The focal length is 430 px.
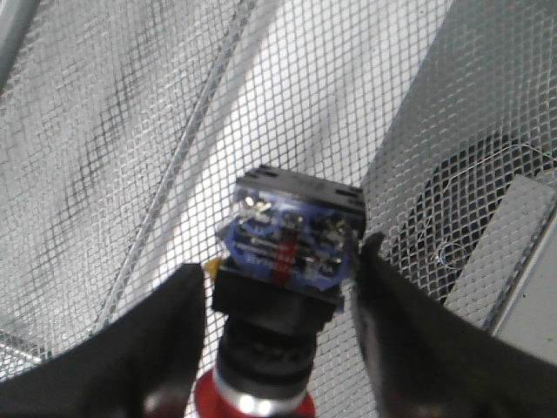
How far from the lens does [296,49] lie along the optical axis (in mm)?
242

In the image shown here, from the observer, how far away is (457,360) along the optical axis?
0.070 meters

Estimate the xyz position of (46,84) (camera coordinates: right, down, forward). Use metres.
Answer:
(-0.133, -0.060, 0.246)

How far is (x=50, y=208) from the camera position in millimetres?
252

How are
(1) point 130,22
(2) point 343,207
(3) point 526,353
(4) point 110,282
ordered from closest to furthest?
(3) point 526,353
(2) point 343,207
(1) point 130,22
(4) point 110,282

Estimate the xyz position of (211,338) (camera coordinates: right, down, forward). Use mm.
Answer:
(-42, 92, 264)

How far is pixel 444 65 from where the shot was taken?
23.9 cm

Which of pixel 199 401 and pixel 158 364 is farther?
pixel 199 401

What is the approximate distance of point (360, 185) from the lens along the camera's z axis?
0.248 metres

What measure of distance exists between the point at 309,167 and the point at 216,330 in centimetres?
11.4

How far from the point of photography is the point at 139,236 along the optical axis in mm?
261

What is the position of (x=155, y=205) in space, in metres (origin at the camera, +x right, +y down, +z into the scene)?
(-0.075, 0.010, 0.258)

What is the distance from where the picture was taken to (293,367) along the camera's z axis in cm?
11.1

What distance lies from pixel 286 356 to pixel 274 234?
0.103 feet

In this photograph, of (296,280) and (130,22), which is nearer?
(296,280)

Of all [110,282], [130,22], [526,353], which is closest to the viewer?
[526,353]

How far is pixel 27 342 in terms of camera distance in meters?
0.264

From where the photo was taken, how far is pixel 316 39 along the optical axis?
0.241 metres

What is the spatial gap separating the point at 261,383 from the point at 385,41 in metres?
0.195

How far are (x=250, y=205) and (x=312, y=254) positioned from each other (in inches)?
0.81

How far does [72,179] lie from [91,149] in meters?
0.021

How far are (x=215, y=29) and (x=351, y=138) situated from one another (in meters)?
0.099

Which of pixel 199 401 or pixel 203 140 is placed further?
pixel 203 140
